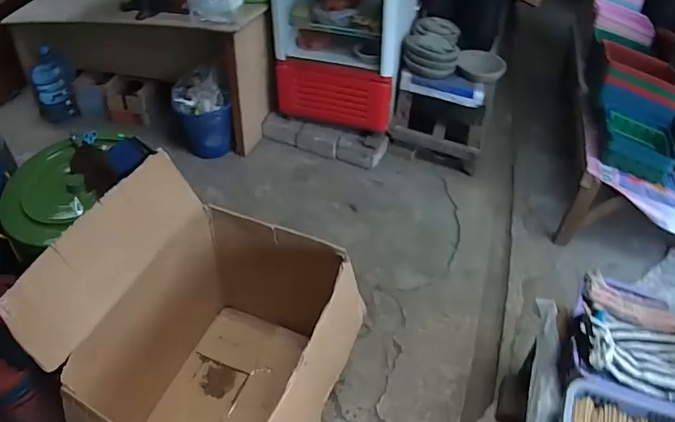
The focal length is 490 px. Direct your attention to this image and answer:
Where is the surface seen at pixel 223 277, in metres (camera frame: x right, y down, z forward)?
(-0.385, 0.221, 1.617)

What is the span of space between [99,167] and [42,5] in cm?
147.6

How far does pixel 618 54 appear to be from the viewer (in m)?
1.781

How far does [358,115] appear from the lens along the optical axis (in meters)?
2.212

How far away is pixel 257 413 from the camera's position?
1.435 m

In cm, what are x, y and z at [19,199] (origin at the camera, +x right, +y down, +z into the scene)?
(-88.1, -5.8, 116.4)

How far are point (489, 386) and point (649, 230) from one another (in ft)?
3.862

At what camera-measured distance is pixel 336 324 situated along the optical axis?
1.182 m

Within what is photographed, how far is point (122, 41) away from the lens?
7.018 feet

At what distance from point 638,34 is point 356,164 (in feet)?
5.513

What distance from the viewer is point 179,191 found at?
1.271m

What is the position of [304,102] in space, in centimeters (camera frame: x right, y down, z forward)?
(-14.9, -51.1, 227.6)

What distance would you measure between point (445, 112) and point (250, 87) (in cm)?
99.4

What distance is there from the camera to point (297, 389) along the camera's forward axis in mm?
1004

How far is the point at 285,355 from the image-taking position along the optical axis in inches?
62.03

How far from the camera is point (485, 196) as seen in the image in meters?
2.267
